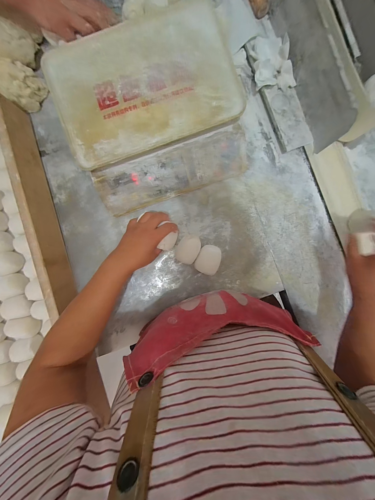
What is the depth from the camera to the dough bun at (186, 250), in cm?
41.0
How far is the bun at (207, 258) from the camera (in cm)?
41.4
